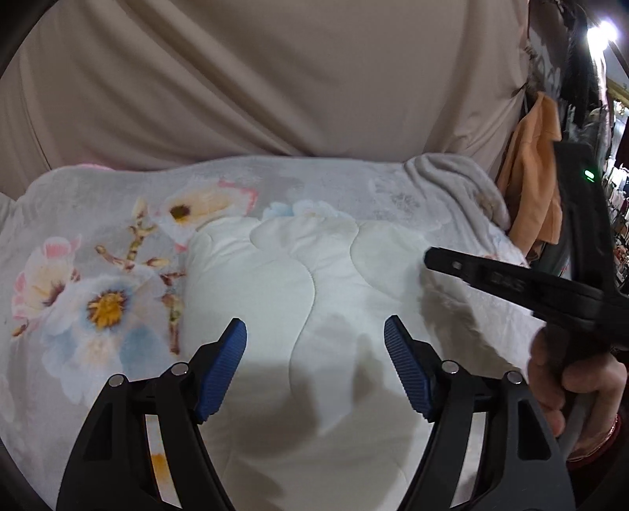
Judging by eye, the spot at (497, 352) is 10.7 inches from the camera.
Ranking the spot at (229, 110) and the spot at (410, 119) by depth, the farther comes out as the spot at (410, 119).
Of the two, the spot at (394, 150) and the spot at (371, 109), the one nearest the camera is the spot at (371, 109).
In the real scene, the spot at (229, 110) and the spot at (410, 119) are separated by 16.7 inches, point to point.
A string stretched from the spot at (497, 352) to the spot at (138, 315) would measure 19.9 inches.
